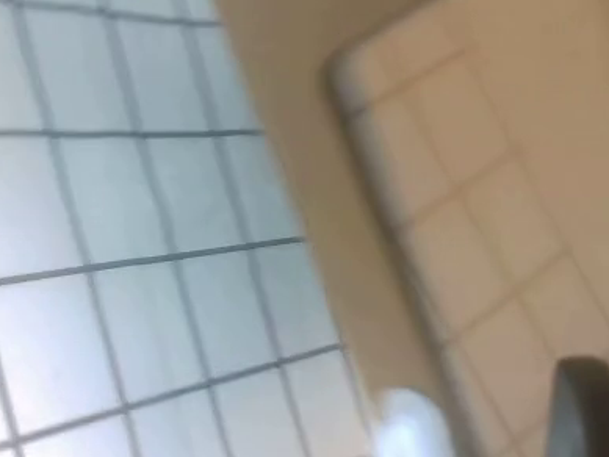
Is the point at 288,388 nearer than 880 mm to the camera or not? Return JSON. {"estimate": true}
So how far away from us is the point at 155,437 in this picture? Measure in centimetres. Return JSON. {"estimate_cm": 32.5}
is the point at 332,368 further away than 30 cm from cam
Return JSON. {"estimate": true}
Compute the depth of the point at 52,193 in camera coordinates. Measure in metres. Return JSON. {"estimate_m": 0.329}
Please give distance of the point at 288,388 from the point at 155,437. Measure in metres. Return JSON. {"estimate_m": 0.072}
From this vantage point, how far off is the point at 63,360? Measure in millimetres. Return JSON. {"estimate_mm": 309}
